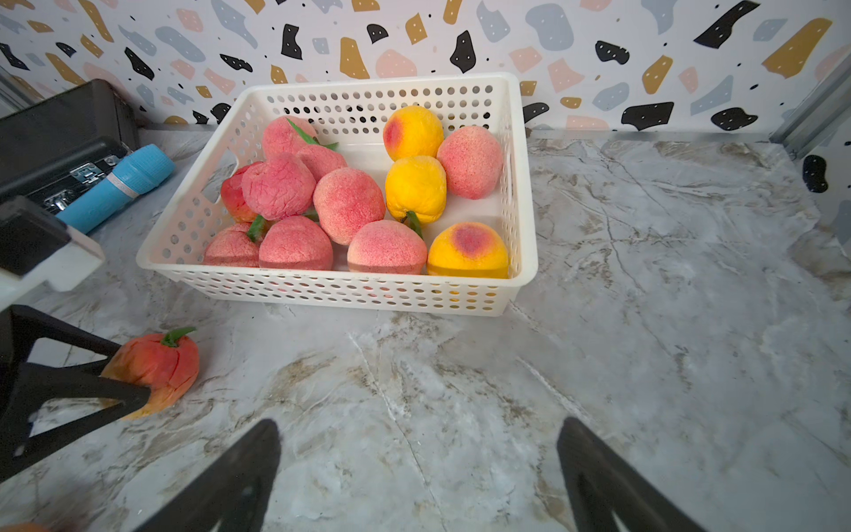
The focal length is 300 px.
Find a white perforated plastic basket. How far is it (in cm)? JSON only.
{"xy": [347, 109], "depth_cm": 38.8}
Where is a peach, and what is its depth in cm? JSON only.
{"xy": [471, 152], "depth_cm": 30.2}
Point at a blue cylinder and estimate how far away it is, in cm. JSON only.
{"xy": [146, 167], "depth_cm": 40.3}
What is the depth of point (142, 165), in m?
0.400
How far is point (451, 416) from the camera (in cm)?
24.7
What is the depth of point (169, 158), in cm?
42.2
